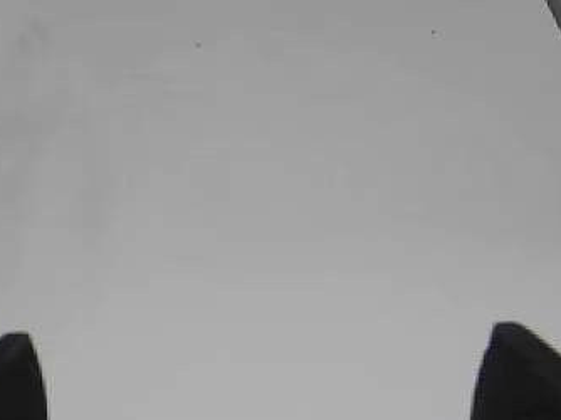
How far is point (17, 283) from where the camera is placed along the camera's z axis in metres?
0.36

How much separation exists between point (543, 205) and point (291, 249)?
0.13 metres

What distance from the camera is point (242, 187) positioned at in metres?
0.41

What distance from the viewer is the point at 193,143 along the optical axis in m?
0.42

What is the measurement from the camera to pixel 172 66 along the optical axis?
45.9 centimetres

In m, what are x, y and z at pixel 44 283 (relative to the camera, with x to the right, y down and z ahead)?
(-0.104, 0.032, 0.362)

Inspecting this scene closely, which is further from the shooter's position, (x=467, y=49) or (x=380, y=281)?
(x=467, y=49)

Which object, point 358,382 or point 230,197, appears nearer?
point 358,382

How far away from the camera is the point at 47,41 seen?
46.4cm

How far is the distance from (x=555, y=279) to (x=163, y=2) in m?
0.27

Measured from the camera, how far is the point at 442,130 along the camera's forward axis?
445mm

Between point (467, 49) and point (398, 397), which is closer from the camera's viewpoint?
point (398, 397)

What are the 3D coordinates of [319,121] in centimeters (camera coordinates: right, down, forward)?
(2.1, -4.7, 44.1)

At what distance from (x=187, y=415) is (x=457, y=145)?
0.21 meters

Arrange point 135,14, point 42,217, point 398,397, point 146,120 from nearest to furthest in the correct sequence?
point 398,397
point 42,217
point 146,120
point 135,14

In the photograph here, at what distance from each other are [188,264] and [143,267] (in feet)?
0.07

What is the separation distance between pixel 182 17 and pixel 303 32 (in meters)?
0.07

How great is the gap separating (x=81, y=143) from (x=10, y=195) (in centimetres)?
4.6

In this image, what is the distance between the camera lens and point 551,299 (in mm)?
380

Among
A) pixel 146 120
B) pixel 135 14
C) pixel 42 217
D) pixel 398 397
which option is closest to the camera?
pixel 398 397

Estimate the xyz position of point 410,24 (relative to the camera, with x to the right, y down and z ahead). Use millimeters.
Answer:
(79, -112, 501)

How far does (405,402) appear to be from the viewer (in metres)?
0.34

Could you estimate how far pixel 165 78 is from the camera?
17.83 inches
